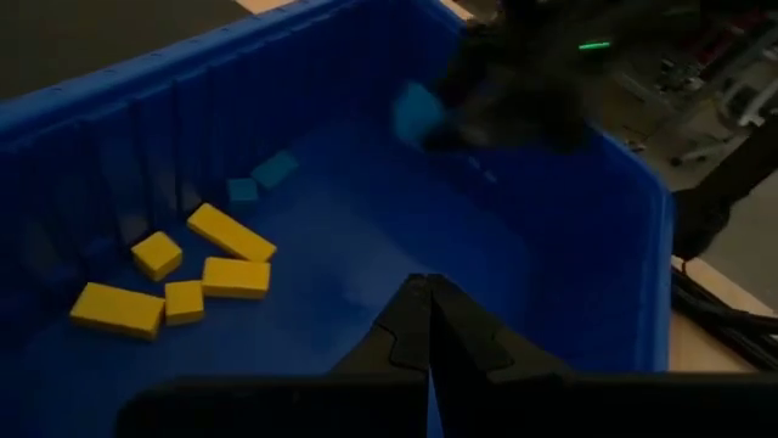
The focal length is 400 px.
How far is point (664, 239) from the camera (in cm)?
36.9
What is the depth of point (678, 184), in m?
2.541
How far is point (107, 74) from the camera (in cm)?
23.0
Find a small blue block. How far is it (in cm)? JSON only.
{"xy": [269, 174], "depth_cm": 46.6}
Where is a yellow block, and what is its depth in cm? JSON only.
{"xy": [112, 309], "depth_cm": 31.3}
